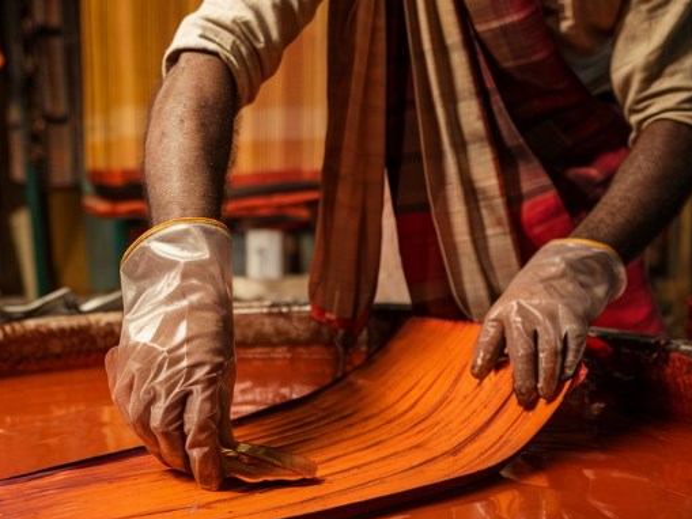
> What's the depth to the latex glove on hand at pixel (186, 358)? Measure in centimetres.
89.6 centimetres
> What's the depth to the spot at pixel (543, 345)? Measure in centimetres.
96.0 centimetres
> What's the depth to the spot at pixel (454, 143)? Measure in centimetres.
128.6 centimetres
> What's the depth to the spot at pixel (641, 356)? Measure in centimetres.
113.1 centimetres
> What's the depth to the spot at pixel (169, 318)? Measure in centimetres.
91.6 centimetres
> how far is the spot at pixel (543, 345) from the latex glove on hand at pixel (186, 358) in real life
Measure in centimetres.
35.5 centimetres
